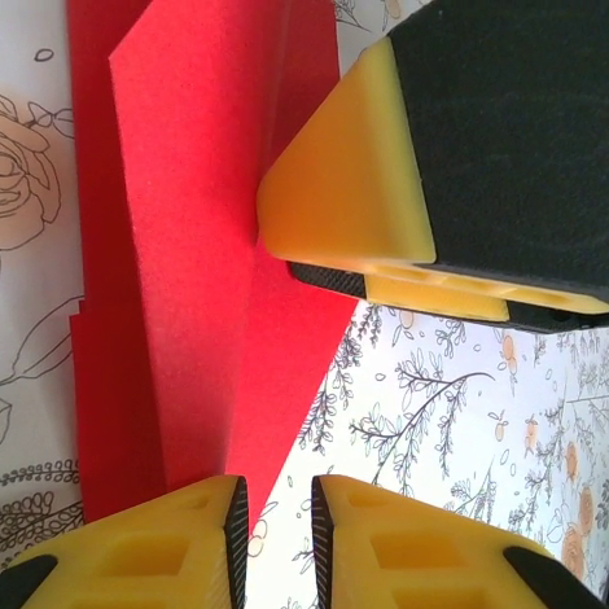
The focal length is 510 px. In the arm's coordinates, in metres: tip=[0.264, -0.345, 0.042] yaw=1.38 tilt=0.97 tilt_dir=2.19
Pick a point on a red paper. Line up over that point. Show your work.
Red paper: at (218, 355)
Going straight down, the gripper lands at: (194, 482)
Error right in the image ~ -0.006 m (as if seen from straight overhead; perspective puts the point's pixel right of the landing spot)
Error up in the image ~ 0.026 m
Image right, in the arm's axes = (cos(yaw), sin(yaw)) = (cos(1.38), sin(1.38)) = (0.190, 0.982)
Image up, in the arm's axes = (-sin(yaw), cos(yaw)) = (-0.982, 0.190)
Move = error right * image right + error up * image up = -0.006 * (0.190, 0.982) + 0.026 * (-0.982, 0.190) = (-0.027, -0.001) m
Target = tip + move = (0.264, -0.345) + (-0.027, -0.001) = (0.237, -0.346) m
Length of the move = sqrt((-0.027)**2 + (-0.001)**2) = 0.027 m
Lined up already (within 0.02 m)? 0.027 >= 0.02, so no
